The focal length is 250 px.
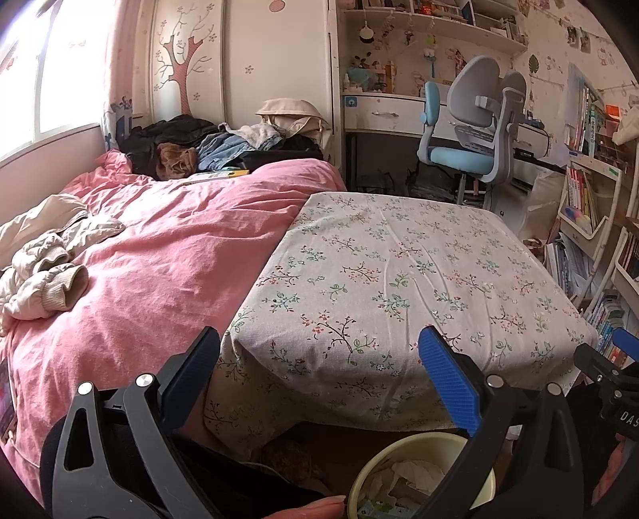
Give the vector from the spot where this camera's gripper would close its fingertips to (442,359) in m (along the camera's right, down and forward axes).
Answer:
(0.051, 0.006, -0.044)

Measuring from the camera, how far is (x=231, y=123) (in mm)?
1224

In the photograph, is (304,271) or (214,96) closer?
(304,271)

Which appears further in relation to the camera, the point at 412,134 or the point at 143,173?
the point at 412,134

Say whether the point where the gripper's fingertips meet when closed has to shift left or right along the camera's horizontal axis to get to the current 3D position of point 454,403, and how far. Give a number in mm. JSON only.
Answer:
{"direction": "right", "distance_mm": 50}

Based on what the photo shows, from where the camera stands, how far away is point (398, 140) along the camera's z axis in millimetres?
1549

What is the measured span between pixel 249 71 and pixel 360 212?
46.22 inches

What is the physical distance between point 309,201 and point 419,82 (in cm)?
151.6

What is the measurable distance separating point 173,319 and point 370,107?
49.68 inches

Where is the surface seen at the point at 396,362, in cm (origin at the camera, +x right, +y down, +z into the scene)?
(7.8, 10.2, 22.0)

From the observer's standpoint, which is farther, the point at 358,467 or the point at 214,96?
the point at 214,96

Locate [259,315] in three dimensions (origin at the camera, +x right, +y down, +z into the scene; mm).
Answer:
(-65, 62, 267)

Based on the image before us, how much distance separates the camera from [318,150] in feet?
3.563

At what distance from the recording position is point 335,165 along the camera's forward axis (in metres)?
1.182

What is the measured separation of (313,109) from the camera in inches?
38.24

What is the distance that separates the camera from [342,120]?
1.117 meters

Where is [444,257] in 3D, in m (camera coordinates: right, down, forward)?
(0.214, -0.004, 0.377)

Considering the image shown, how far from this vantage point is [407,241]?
0.429 m

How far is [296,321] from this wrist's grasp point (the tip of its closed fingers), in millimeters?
136

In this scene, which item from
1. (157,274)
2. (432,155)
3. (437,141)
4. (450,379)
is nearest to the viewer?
(450,379)

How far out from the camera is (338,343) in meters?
0.236

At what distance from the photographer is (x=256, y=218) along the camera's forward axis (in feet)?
1.470

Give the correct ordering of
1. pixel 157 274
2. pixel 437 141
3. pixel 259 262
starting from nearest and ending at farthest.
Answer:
pixel 157 274 < pixel 259 262 < pixel 437 141

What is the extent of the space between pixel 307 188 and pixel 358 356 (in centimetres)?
50.3

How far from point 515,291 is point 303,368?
1.072 feet

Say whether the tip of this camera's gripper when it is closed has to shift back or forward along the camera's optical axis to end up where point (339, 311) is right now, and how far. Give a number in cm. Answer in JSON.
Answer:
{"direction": "forward", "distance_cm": 14.5}

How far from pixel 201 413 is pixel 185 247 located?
0.800 feet
